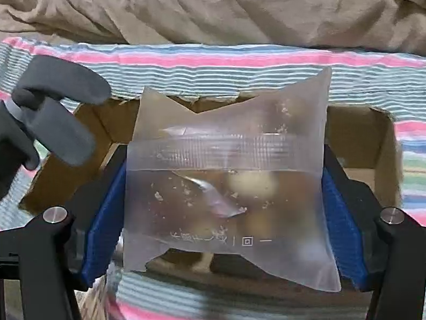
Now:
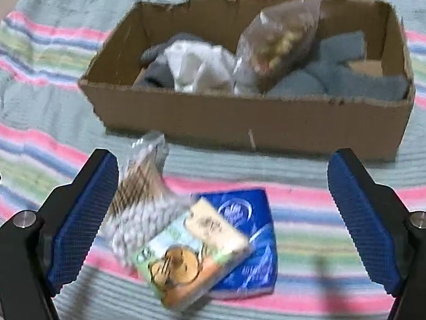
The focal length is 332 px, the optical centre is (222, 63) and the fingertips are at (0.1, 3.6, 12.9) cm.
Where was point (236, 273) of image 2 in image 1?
out of view
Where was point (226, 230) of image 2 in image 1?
out of view
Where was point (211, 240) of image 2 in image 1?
out of view
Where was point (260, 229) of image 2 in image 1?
out of view
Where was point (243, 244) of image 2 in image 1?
out of view
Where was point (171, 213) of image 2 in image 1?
out of view
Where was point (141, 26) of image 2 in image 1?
[96, 117]
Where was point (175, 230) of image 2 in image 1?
out of view
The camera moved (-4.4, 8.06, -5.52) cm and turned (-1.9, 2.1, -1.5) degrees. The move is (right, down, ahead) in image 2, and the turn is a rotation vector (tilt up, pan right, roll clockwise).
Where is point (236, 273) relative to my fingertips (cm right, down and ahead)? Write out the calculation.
Same point in image 1: out of view, so can't triangulate
Depth by eye ≈ 17.0 cm
Right of the camera ≈ 0.8 cm
Down from the camera ≈ 12.6 cm
From the fingertips = (right, down, depth) - fingertips = (0.8, 12.6, 17.0) - (0.1, 3.6, 12.9) = (0.7, 9.0, 4.1) cm
Between the fingers? no
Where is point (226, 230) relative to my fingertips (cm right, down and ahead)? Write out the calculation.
Same point in image 1: out of view, so can't triangulate
Depth by eye ≈ 17.4 cm
Right of the camera ≈ 0.2 cm
Down from the camera ≈ 9.7 cm
From the fingertips = (right, down, depth) - fingertips = (0.2, 9.7, 17.4) - (0.1, 3.6, 12.9) = (0.1, 6.1, 4.5) cm
Between the fingers? no
